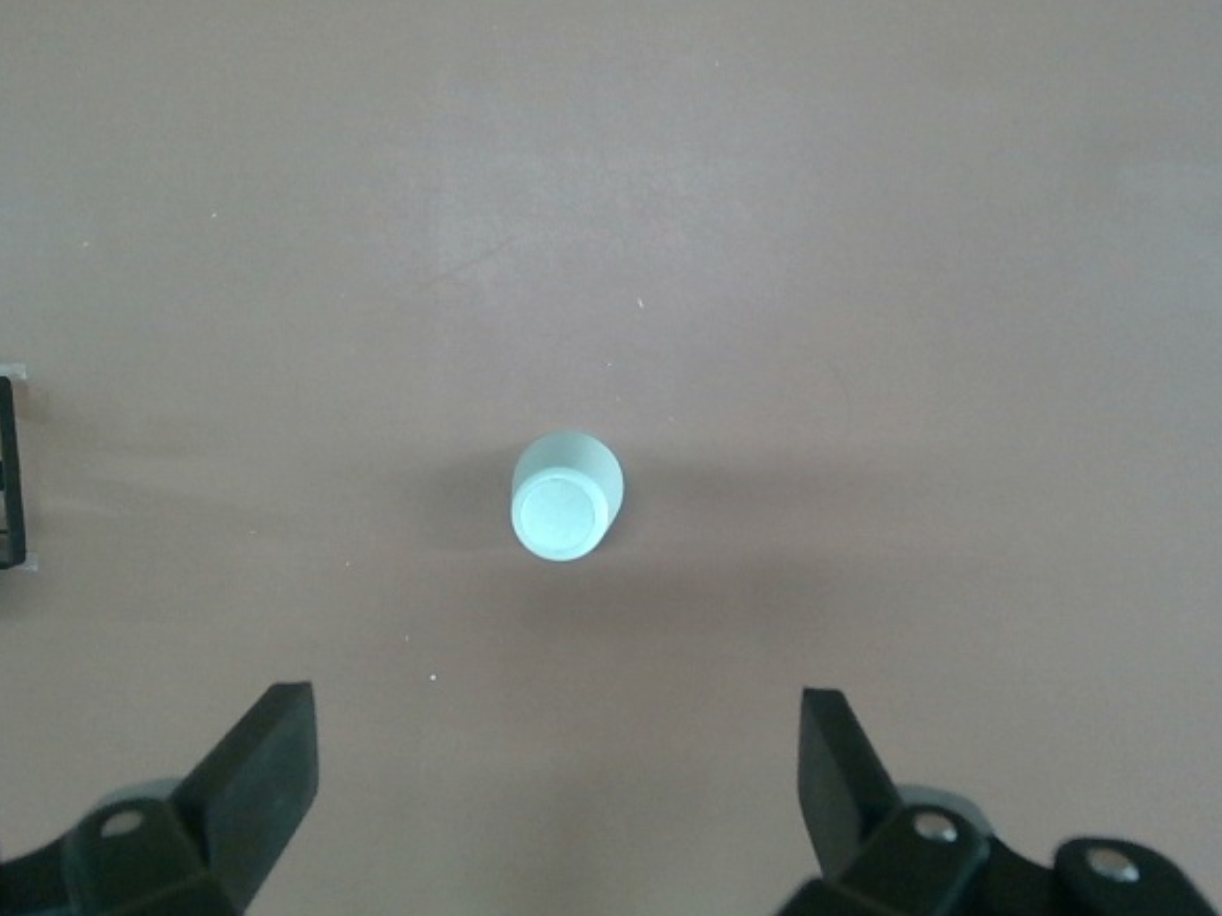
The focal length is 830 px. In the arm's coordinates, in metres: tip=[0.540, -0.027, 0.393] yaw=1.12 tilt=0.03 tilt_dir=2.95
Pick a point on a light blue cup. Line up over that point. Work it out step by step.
Light blue cup: at (566, 479)
Spot straight below the gripper: (604, 449)
Error right in the image: about -0.021 m
Error up in the image: about -0.008 m
Image right, in the arm's axes = (cos(yaw), sin(yaw)) = (cos(1.12), sin(1.12)) = (0.436, 0.900)
Image up, in the arm's axes = (-sin(yaw), cos(yaw)) = (-0.900, 0.436)
Move = error right * image right + error up * image up = -0.021 * (0.436, 0.900) + (-0.008) * (-0.900, 0.436) = (-0.002, -0.022) m
Target = tip + move = (0.540, -0.027) + (-0.002, -0.022) = (0.538, -0.049) m
Length of the move = sqrt((-0.002)^2 + (-0.022)^2) = 0.022 m
Lined up already (within 0.02 m)? 0.022 >= 0.02, so no
